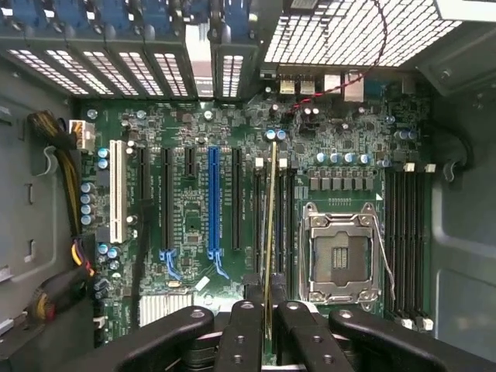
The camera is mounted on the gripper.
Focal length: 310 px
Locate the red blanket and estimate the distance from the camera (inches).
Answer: I don't see a red blanket.
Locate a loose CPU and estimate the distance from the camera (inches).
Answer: I can't tell, because I don't see any loose CPU.
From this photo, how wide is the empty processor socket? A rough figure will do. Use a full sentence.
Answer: The empty processor socket is roughly 3in across.
